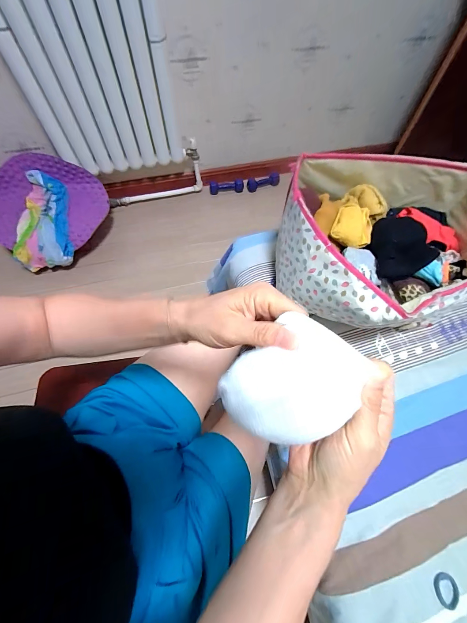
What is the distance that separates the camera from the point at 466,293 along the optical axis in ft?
1.539

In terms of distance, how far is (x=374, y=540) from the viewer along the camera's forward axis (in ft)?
1.486

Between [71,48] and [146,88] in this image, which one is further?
[146,88]

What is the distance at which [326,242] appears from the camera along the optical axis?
1.540 feet

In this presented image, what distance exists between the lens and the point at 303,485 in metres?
0.211

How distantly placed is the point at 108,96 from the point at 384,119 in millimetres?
1587

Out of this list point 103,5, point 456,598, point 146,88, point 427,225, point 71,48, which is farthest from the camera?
point 146,88

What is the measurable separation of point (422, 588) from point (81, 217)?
162.5 centimetres

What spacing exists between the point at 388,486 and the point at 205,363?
40.2 centimetres

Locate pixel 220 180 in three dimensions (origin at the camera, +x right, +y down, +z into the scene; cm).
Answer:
(-8.3, -86.5, 179.5)

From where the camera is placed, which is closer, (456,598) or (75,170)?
(456,598)

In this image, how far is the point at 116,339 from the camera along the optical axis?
29.1cm

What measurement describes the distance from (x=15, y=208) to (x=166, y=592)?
1.769m

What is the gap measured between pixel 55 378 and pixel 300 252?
63.1cm

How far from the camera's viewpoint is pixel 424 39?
54.36 inches

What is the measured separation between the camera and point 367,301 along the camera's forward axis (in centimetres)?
46.4

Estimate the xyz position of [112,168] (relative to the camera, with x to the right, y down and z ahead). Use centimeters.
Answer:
(-65.1, -77.2, 146.5)

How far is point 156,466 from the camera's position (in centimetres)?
40.6

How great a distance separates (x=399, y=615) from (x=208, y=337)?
0.551m

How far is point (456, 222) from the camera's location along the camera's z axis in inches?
25.65

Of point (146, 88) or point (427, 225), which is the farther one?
point (146, 88)

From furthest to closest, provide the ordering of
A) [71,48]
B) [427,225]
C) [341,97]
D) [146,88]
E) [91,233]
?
[341,97] > [91,233] > [146,88] > [71,48] > [427,225]

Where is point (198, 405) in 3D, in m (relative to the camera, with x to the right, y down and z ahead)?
(-0.068, 0.185, 0.536)
